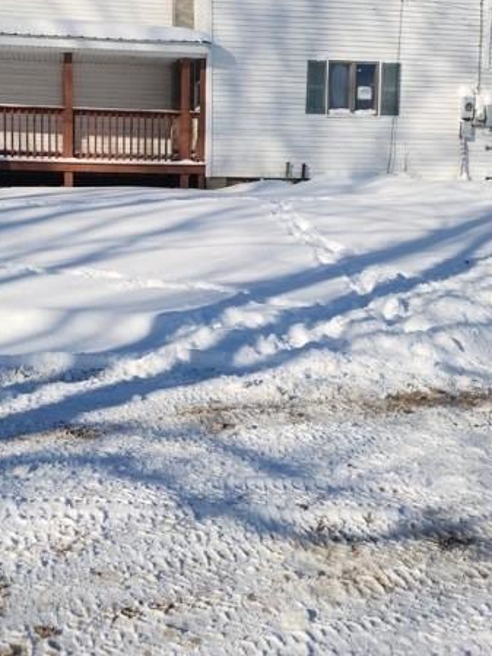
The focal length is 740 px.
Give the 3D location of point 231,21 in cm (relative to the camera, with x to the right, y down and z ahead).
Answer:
(-27, -610, 1413)

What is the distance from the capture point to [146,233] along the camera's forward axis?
344 inches

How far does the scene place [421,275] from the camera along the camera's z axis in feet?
25.7

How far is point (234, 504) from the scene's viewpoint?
3.42 meters

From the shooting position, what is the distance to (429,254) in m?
8.59

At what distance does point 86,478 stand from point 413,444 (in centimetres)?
179

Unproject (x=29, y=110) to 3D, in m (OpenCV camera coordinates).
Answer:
(-4.05, -4.06, 13.23)

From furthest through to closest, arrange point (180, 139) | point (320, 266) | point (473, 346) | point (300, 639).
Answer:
point (180, 139) → point (320, 266) → point (473, 346) → point (300, 639)

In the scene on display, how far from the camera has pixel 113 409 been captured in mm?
4580

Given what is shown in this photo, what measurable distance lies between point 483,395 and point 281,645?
3.06 meters

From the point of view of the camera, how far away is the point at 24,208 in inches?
395

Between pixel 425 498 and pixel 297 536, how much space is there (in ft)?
2.46

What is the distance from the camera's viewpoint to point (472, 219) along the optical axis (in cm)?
1071

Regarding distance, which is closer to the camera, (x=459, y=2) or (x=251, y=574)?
(x=251, y=574)

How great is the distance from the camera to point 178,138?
14413mm

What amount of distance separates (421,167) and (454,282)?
8.57 metres

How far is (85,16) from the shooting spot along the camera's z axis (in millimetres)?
15337

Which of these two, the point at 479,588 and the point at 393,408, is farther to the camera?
the point at 393,408

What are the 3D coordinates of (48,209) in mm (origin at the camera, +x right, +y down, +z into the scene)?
(-2715, -1622, 9904)

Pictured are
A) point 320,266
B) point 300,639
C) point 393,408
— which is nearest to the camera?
point 300,639

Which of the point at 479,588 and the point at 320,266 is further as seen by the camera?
the point at 320,266

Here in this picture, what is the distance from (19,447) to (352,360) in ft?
8.72

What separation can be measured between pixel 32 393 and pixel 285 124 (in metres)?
11.2
